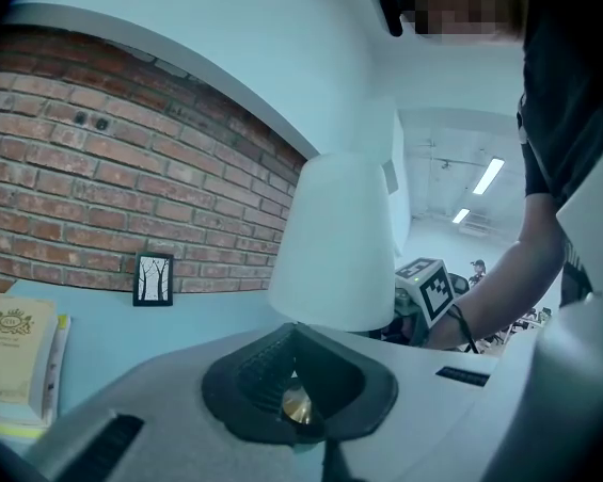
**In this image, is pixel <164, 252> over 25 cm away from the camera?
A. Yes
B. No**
A.

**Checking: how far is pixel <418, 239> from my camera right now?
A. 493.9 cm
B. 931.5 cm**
A.

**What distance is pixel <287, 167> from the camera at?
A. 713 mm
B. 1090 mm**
A.

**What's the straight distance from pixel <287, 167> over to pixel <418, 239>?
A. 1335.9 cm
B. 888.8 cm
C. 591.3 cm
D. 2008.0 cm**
C.

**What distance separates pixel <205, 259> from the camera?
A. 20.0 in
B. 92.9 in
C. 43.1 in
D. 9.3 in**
A.

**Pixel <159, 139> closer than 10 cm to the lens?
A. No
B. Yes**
A.

